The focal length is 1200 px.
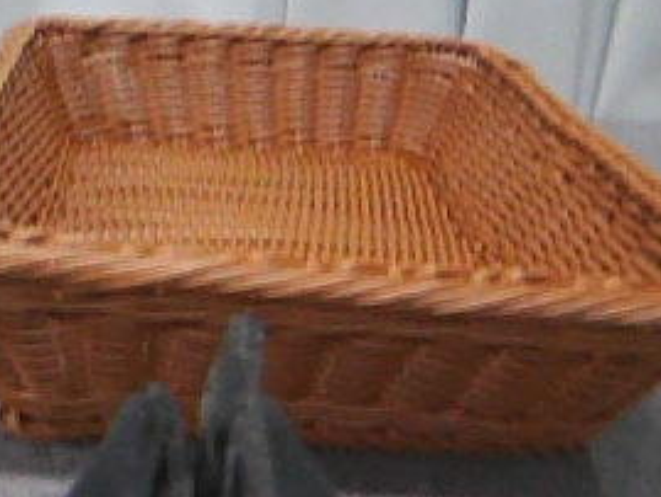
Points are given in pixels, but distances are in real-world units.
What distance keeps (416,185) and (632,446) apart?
0.224 m

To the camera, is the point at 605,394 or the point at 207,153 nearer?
the point at 605,394

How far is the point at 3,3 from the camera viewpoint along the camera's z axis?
29.72 inches

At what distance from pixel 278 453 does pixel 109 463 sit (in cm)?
1.4

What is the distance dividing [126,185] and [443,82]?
0.577ft

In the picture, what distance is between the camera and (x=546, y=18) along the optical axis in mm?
791

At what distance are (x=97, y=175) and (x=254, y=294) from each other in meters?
0.267

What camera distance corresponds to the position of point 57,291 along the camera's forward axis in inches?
11.55

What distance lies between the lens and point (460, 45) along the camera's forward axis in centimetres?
61.1

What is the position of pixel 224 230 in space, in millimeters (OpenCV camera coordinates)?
(-43, -8, 493)

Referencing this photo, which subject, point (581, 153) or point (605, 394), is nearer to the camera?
point (605, 394)

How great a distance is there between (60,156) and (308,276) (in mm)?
271

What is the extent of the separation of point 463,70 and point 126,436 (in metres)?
0.517

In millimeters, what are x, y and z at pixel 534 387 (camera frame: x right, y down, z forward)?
(55, 37, 334)

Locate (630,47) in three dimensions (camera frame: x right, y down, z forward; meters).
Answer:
(0.195, -0.131, 0.811)

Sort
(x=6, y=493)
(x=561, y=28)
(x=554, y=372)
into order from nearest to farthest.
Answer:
1. (x=6, y=493)
2. (x=554, y=372)
3. (x=561, y=28)

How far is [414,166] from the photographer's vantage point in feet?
1.985

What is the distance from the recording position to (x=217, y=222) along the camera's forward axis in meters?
0.498

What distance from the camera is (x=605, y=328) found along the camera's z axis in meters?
0.310

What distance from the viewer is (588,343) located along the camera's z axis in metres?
0.314

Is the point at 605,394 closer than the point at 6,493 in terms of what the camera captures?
No

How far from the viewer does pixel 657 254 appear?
383mm

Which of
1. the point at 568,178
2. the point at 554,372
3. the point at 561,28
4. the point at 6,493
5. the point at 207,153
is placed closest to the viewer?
the point at 6,493
